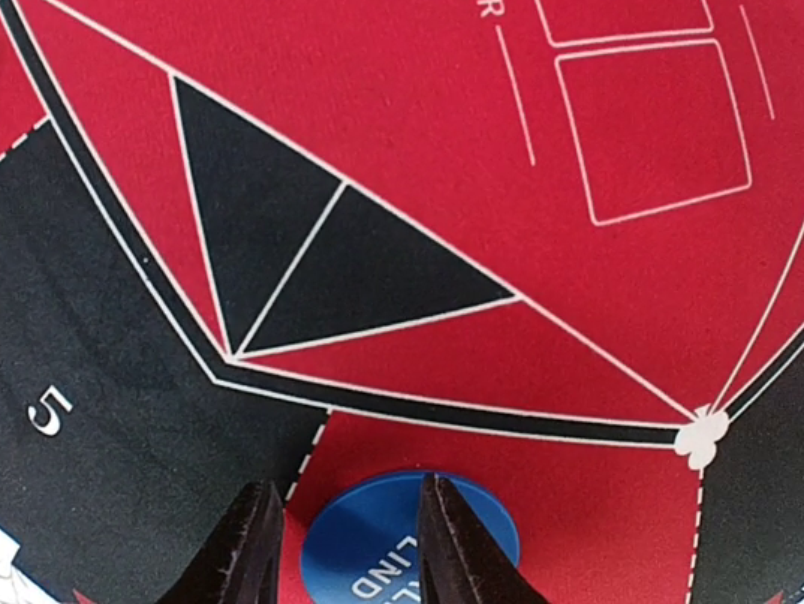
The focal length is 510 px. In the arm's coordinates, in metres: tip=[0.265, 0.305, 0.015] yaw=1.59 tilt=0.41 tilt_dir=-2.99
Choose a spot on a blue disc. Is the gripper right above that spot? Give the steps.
Blue disc: pixel (358, 558)
Spot straight below the gripper: (347, 494)
Offset right in the image ≈ 0.002 m
Offset up in the image ≈ -0.017 m
Image right, in the arm's axes = (cos(yaw), sin(yaw)) = (cos(1.59), sin(1.59)) = (-0.019, 1.000)
Image up, in the arm's axes = (-sin(yaw), cos(yaw)) = (-1.000, -0.019)
Move = offset right · image right + offset up · image up = 0.002 · (-0.019, 1.000) + (-0.017) · (-1.000, -0.019) = (0.017, 0.002) m
Target = tip + move = (0.265, 0.305) + (0.017, 0.002) = (0.282, 0.307) m
Distance to move = √(0.017² + 0.002²) = 0.017 m
Lined up (within 0.02 m)? 0.017 < 0.02, so yes
